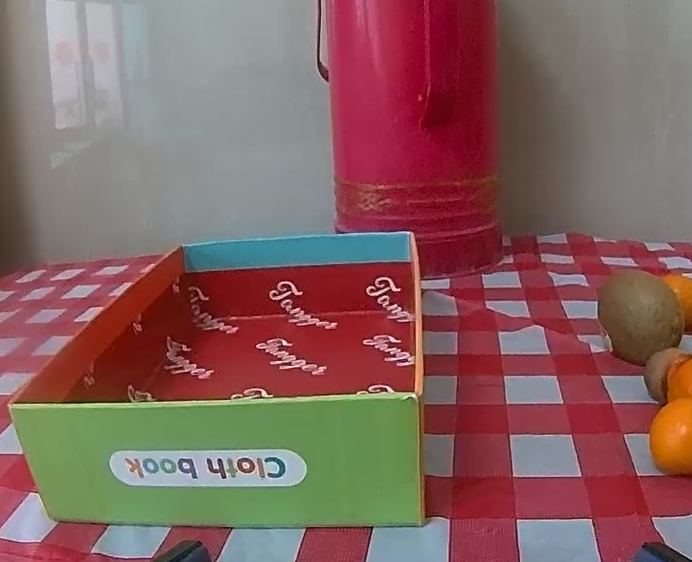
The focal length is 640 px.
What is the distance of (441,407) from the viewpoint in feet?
1.05

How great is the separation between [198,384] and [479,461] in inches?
6.82

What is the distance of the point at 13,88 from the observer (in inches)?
27.43

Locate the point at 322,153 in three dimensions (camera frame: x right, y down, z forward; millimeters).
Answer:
(-27, -135, 664)

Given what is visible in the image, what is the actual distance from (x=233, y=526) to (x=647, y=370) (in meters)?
0.22

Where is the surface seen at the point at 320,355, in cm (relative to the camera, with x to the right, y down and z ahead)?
(-1.6, 4.5, 38.7)

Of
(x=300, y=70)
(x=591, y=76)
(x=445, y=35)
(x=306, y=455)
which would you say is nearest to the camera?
(x=306, y=455)

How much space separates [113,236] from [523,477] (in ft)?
2.00

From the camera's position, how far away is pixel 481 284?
49.6cm

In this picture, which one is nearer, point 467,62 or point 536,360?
point 536,360

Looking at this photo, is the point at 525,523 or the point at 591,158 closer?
the point at 525,523

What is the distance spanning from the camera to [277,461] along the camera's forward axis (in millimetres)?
223

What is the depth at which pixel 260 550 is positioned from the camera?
22.3 centimetres

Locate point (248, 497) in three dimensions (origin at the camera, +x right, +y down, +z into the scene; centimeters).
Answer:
(-3.8, 8.1, 22.9)

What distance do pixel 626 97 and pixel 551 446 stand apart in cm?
45.9

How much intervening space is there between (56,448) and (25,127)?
2.022 feet

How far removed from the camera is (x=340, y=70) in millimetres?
511

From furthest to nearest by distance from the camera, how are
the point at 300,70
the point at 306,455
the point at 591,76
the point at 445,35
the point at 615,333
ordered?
1. the point at 300,70
2. the point at 591,76
3. the point at 445,35
4. the point at 615,333
5. the point at 306,455

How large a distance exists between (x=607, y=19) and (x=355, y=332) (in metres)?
0.43

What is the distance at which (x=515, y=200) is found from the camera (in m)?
0.64

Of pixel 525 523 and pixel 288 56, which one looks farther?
pixel 288 56

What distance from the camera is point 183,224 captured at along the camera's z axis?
2.335ft

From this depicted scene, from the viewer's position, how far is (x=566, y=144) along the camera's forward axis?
618 mm
